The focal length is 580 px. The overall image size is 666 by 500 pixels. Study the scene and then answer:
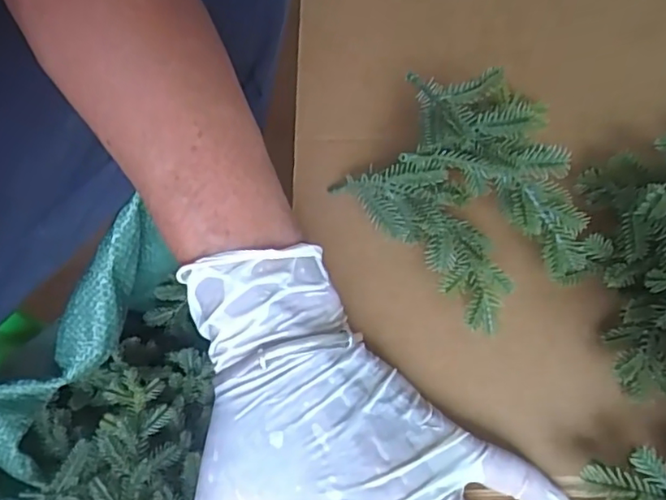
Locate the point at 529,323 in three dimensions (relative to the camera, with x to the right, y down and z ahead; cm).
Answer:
(9.4, 3.5, 27.8)

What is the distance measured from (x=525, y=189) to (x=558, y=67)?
118mm

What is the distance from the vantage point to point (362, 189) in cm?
30.1

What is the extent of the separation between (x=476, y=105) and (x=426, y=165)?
0.145 feet

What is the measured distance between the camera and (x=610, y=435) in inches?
10.09

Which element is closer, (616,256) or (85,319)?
(616,256)

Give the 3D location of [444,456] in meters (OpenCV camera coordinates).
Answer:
(0.044, 0.082, 0.232)

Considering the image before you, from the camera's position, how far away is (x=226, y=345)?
22.7 centimetres

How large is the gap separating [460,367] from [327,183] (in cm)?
12.2

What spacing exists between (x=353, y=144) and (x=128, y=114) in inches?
5.43

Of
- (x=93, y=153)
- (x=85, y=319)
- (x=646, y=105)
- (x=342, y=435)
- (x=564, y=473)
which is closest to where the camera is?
(x=342, y=435)

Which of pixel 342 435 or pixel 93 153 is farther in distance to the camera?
pixel 93 153

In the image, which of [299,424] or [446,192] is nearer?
[299,424]

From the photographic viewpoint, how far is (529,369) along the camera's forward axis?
0.270 meters

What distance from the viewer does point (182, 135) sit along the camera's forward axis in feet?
0.763

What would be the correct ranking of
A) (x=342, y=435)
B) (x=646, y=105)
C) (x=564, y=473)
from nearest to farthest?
(x=342, y=435)
(x=564, y=473)
(x=646, y=105)

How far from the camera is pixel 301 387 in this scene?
0.224 meters

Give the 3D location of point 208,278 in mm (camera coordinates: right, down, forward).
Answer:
(-49, 11, 229)

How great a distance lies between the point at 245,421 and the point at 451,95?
18.3cm

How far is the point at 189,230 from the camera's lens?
233mm

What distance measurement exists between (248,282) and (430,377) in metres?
0.100

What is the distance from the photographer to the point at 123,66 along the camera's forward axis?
232mm

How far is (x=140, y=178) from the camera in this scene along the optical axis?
238 mm
